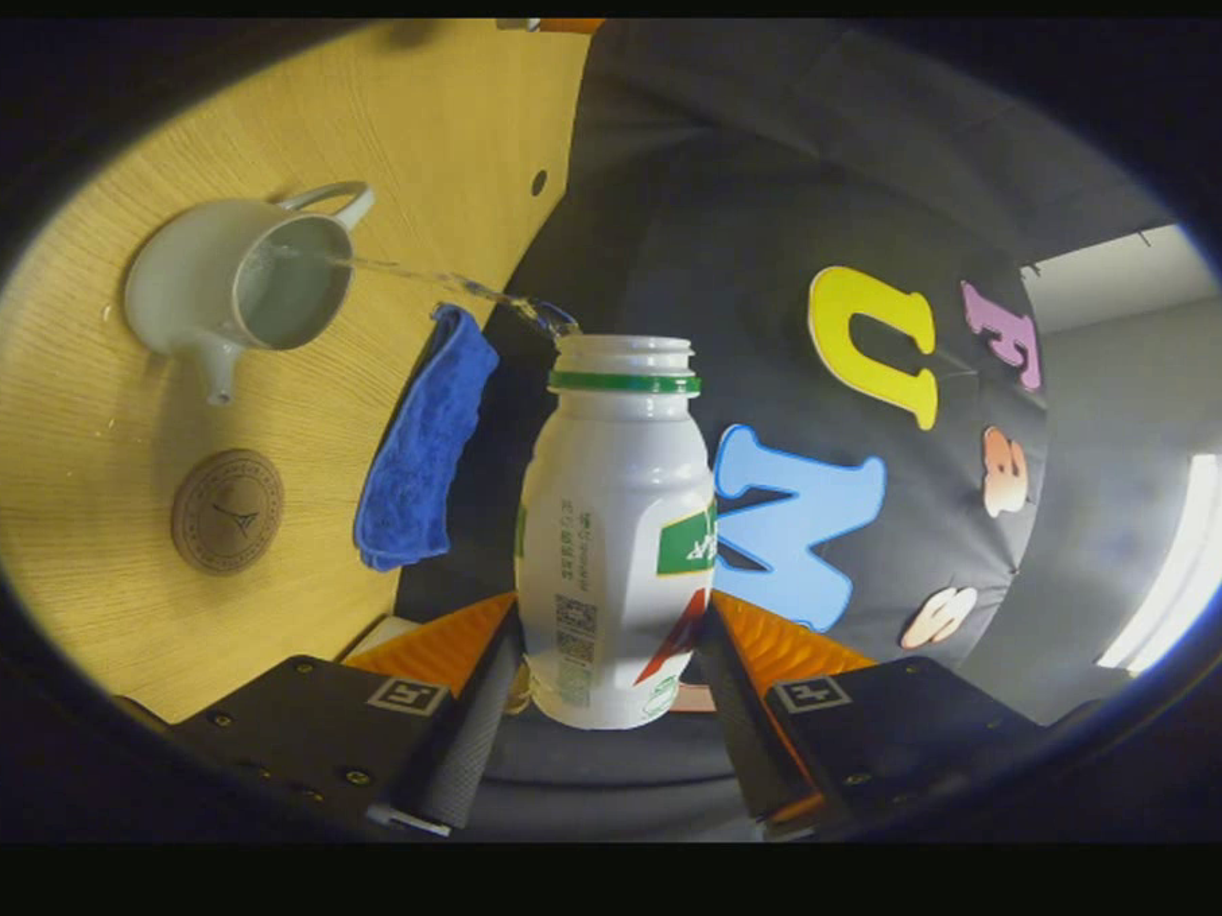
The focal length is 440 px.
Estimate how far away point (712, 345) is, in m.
0.549
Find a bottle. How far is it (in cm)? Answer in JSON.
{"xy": [620, 509], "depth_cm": 10.1}
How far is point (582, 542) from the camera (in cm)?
10.5
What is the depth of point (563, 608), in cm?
11.4
